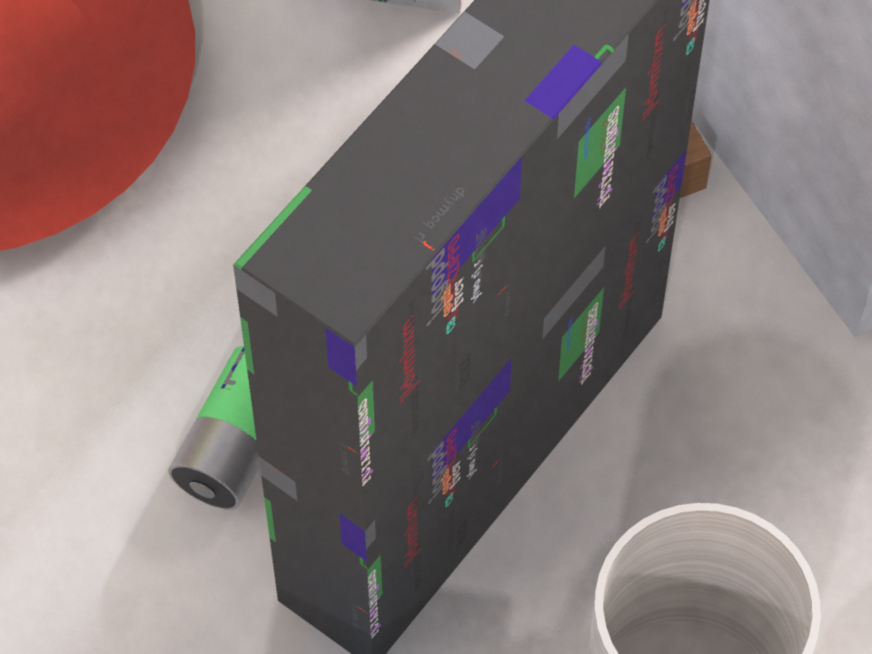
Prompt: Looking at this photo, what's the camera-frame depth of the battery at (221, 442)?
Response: ~112.8 cm

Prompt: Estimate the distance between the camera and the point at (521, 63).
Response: ~91.7 cm

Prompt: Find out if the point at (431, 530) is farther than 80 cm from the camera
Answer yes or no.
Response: yes

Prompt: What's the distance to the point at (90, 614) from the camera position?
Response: ~112.7 cm

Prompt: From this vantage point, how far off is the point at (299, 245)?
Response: ~88.4 cm

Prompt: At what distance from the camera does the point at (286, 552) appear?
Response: ~107.3 cm

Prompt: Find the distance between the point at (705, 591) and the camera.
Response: ~109.1 cm

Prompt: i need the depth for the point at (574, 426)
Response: ~116.8 cm

